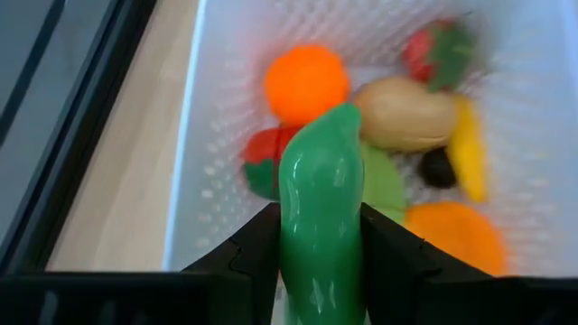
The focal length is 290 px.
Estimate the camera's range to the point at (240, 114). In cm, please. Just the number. 16.1
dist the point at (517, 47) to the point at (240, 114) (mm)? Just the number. 137
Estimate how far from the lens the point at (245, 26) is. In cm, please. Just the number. 15.1
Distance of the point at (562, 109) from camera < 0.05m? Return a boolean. False
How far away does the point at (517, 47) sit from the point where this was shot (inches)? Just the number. 5.2
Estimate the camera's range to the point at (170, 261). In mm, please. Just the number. 107
